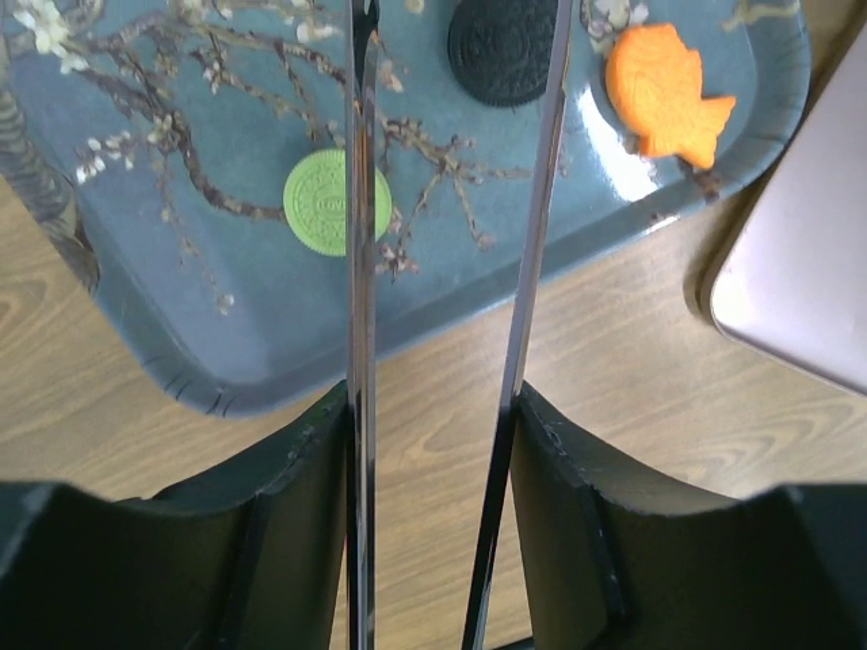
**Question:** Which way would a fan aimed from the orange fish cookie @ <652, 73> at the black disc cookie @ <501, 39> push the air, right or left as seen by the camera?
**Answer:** Left

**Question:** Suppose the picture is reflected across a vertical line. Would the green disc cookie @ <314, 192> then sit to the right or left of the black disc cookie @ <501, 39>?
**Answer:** Right

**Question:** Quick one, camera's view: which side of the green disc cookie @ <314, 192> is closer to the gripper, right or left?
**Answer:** Right

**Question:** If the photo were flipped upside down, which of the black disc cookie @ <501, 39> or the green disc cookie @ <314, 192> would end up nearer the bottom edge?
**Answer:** The black disc cookie

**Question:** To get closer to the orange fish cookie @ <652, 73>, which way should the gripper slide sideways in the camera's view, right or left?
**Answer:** Right

